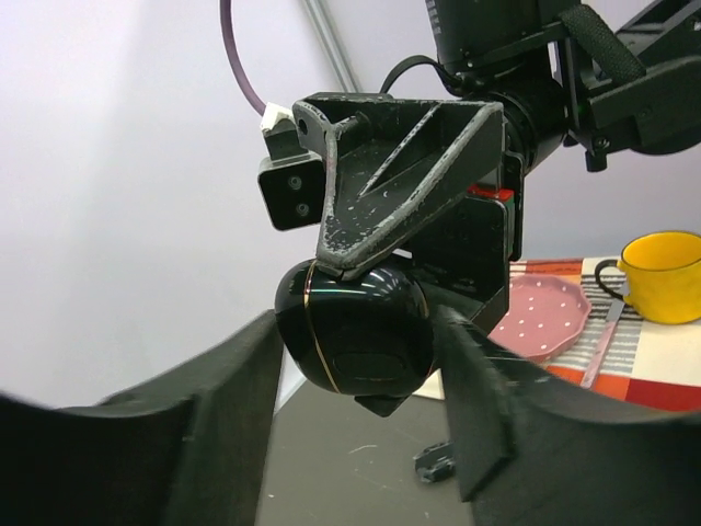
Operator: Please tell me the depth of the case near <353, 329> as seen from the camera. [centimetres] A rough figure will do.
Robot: 12
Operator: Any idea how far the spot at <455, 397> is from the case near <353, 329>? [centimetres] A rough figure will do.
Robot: 4
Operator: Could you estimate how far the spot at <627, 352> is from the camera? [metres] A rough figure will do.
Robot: 0.51
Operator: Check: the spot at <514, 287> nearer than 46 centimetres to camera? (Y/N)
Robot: N
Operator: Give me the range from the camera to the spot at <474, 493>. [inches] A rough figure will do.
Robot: 4
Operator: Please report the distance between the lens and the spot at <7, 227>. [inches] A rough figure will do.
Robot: 20
